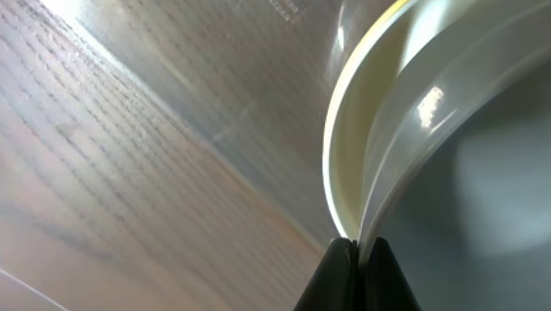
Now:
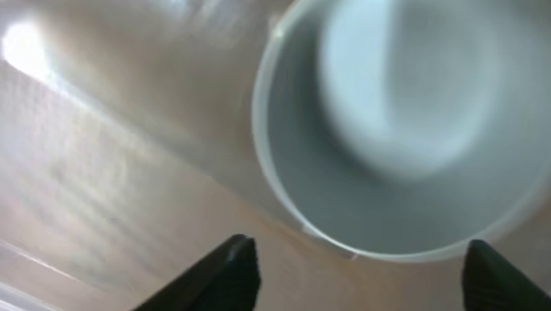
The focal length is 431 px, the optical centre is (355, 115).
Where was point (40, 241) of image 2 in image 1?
[36, 201]
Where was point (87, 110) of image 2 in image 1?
[113, 63]
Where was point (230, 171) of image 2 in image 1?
[267, 164]
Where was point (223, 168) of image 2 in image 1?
[260, 160]
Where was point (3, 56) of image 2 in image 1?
out of view
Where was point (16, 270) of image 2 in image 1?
[5, 227]
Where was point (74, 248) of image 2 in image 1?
[73, 215]
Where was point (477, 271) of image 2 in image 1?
on the gripper
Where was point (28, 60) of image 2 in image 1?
out of view
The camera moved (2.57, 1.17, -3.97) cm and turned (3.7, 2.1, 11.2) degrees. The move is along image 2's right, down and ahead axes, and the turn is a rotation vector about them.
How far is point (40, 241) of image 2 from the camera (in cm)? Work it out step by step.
Match in image 1: (36, 201)
Lens distortion: small
Without the rotation = (36, 201) rotated by (-3.7, -2.1, -11.2) degrees = (31, 298)
Parallax in y = 298 - 241 = 57 px
Pixels from centre = 298 - 115 = 183 px
Depth = (focal length × move down - pixels from centre × move ahead) / parallax = (431 × 1.17 - 183 × (-3.97)) / 57 = (504.27 - (-726.51)) / 57 = 1230.78 / 57 = 21.6 cm
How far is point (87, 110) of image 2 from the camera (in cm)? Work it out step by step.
Match in image 1: (113, 63)
Lens distortion: small
Without the rotation = (113, 63) rotated by (-3.7, -2.1, -11.2) degrees = (89, 140)
Parallax in y = 140 - 110 = 30 px
Pixels from centre = 140 - 115 = 25 px
Depth = (focal length × move down - pixels from centre × move ahead) / parallax = (431 × 1.17 - 25 × (-3.97)) / 30 = (504.27 - (-99.25)) / 30 = 603.52 / 30 = 20.1 cm
